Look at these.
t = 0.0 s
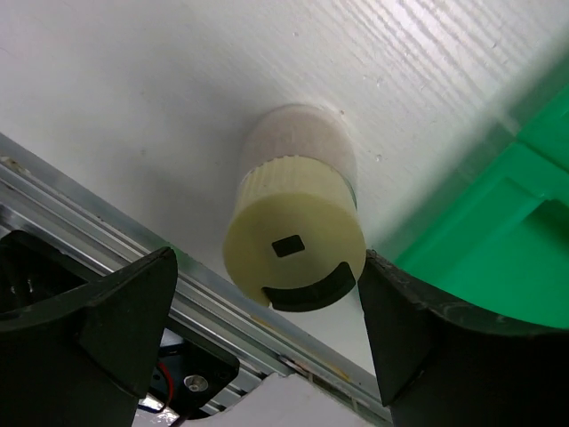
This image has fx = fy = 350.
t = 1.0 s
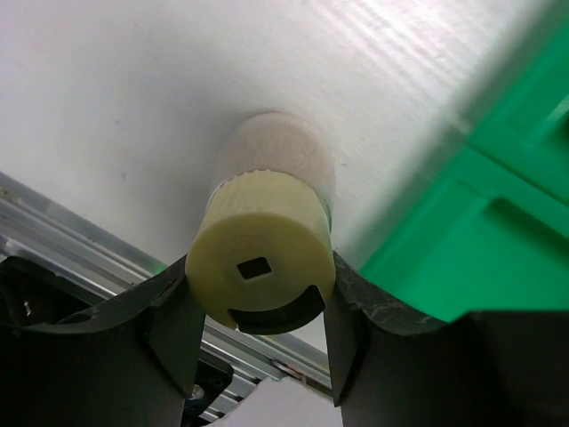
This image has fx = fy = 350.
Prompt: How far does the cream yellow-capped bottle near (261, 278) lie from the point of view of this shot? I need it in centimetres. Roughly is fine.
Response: Close to 11 cm.

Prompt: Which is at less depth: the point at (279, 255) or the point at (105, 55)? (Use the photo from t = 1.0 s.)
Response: the point at (279, 255)

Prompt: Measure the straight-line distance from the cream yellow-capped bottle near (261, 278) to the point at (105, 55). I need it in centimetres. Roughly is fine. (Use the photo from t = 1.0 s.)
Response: That's roughly 17 cm.

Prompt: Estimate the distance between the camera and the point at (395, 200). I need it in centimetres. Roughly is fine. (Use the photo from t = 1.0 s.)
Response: I'd estimate 22 cm.

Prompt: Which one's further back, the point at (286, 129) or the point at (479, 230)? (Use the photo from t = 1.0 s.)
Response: The point at (479, 230) is farther.

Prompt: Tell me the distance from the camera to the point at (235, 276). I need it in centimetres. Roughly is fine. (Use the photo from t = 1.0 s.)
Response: Roughly 11 cm from the viewpoint.

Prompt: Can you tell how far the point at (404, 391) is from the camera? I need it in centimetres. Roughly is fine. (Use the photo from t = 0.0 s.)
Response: About 9 cm.

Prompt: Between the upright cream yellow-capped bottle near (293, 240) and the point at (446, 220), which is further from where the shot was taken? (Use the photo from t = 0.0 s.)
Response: The point at (446, 220) is further away.

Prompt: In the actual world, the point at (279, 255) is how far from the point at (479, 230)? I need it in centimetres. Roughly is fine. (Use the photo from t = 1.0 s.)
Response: They're about 18 cm apart.

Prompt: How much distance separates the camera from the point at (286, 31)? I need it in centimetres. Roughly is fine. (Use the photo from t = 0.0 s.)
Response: It's roughly 18 cm from the lens.

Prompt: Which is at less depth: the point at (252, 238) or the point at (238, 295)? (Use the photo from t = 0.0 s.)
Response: Looks like the point at (252, 238).

